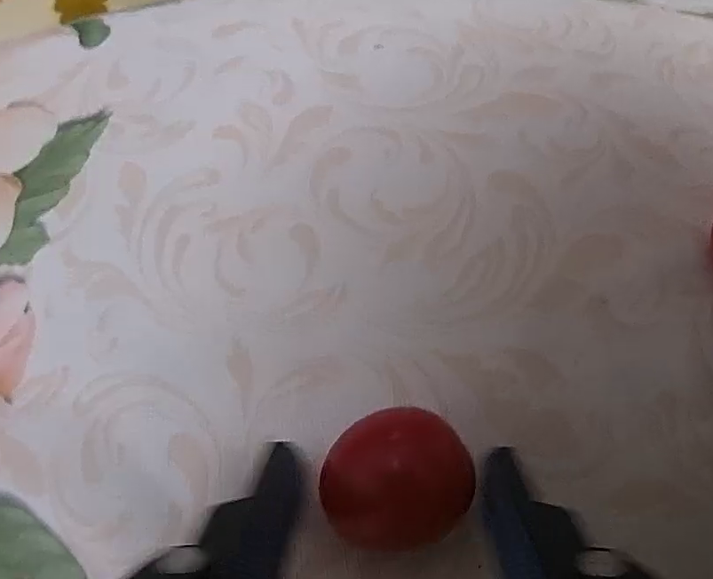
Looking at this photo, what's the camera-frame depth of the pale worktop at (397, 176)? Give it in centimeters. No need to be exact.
17 cm
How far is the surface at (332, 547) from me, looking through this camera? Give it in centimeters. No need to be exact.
12 cm
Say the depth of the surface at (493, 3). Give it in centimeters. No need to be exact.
21 cm
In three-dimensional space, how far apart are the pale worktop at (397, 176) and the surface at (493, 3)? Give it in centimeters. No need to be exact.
11 cm
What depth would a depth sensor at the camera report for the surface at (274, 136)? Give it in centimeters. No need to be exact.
18 cm
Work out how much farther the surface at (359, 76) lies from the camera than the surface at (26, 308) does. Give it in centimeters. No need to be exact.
4 cm
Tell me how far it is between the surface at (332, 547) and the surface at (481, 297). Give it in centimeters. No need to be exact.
8 cm
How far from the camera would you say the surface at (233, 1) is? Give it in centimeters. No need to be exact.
22 cm
